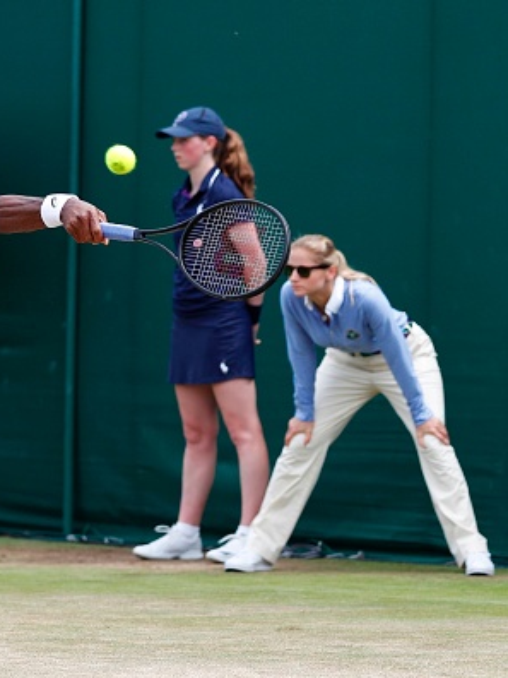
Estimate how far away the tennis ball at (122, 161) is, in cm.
1603.1
